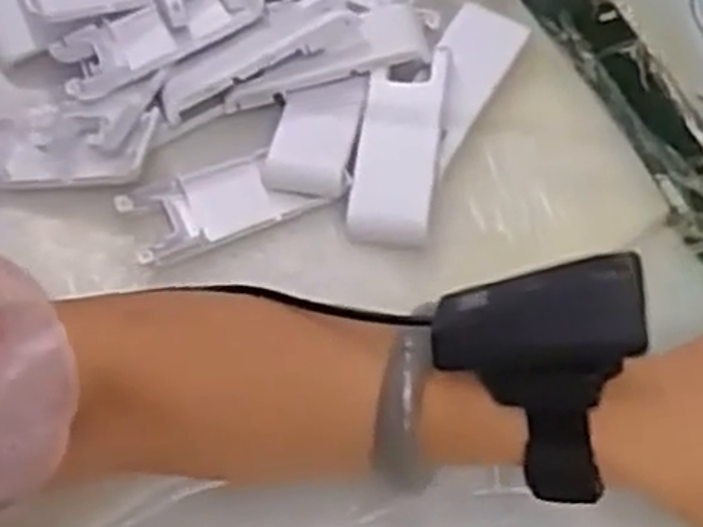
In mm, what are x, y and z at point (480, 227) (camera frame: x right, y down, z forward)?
(61, -17, 491)

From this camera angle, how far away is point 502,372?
34.1 centimetres

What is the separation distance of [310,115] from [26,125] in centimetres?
13.8

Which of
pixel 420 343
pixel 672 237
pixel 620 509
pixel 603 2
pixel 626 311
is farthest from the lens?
pixel 603 2

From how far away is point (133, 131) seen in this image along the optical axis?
1.565 ft

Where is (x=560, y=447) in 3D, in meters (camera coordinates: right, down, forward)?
(0.071, 0.063, 0.350)

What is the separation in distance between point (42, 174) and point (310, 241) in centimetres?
12.9

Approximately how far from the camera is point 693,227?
19.38 inches

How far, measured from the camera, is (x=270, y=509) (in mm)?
431

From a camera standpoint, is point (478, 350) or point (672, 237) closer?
point (478, 350)

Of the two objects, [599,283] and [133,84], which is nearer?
[599,283]

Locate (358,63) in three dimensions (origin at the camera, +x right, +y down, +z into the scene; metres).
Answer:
(0.003, -0.097, 0.498)

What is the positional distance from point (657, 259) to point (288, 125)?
187 millimetres

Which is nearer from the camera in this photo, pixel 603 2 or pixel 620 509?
pixel 620 509

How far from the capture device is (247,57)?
0.494 meters

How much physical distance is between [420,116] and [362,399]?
0.575ft

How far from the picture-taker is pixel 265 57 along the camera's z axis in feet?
1.615

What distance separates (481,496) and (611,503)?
0.054 m

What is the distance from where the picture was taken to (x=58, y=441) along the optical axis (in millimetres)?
353

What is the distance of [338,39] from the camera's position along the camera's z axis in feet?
1.620

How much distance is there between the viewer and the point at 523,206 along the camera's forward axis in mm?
493

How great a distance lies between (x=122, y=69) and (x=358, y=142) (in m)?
0.120

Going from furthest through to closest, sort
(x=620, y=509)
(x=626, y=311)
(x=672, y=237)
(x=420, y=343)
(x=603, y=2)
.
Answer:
(x=603, y=2) → (x=672, y=237) → (x=620, y=509) → (x=420, y=343) → (x=626, y=311)
